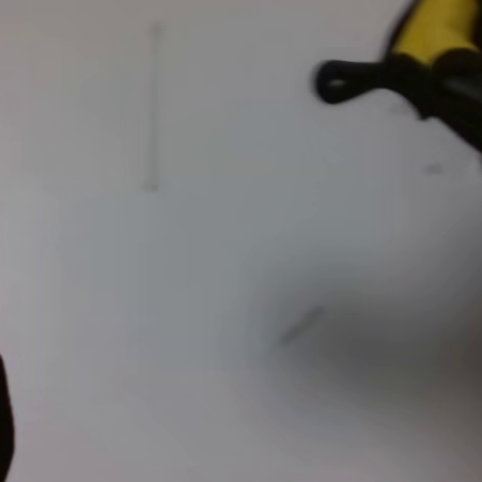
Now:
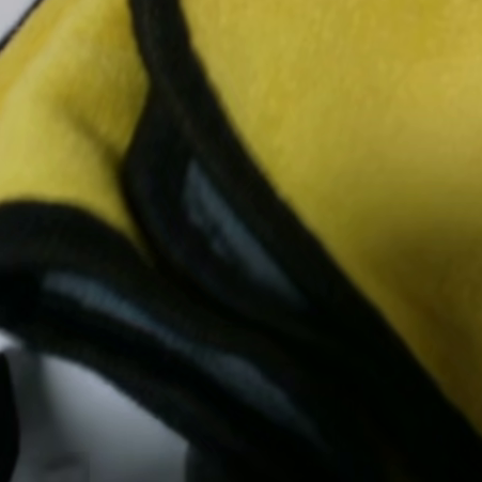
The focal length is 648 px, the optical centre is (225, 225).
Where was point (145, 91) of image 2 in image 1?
out of view
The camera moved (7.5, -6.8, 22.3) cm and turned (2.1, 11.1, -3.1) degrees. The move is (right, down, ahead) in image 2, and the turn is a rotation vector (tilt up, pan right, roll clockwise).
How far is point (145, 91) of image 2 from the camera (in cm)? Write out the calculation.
Same point in image 1: out of view, so can't triangulate
Depth ≈ 11.1 cm
